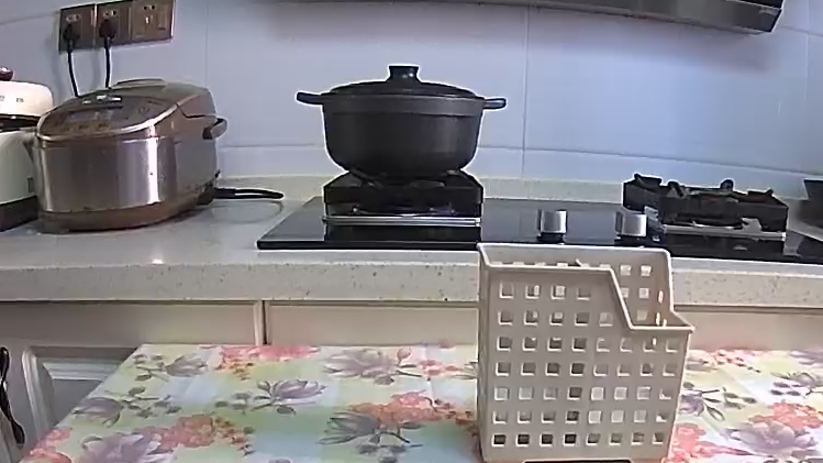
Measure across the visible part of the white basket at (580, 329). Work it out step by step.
Physical size: about 14.6 cm
Opposite edges: (480, 355), (685, 358)
Size in the image = sqrt((685 - 480)^2 + (358 - 355)^2) = 205 px
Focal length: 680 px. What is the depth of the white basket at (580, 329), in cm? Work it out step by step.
Distance = focal length * physical size / size in the image = 680 * 14.6 / 205 = 48.4 cm
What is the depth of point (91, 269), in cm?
67.3
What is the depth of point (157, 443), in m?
0.49
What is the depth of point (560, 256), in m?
0.52
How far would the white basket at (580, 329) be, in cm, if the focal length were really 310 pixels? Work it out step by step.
Distance = focal length * physical size / size in the image = 310 * 14.6 / 205 = 22.1 cm
